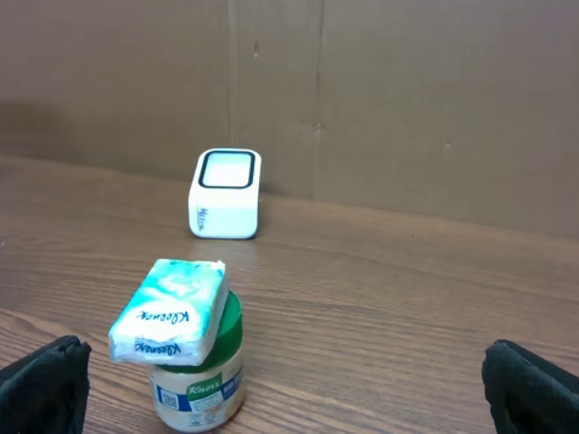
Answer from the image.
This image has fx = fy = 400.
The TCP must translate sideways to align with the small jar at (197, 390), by 6.3 centimeters left.
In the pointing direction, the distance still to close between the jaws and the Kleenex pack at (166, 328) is 9.4 centimeters.
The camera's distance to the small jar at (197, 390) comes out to 25.0 centimeters.
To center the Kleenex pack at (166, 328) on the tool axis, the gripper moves 7.0 centimeters left and 7.3 centimeters down.
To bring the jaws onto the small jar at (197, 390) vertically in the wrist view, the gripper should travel 13.5 centimeters down.
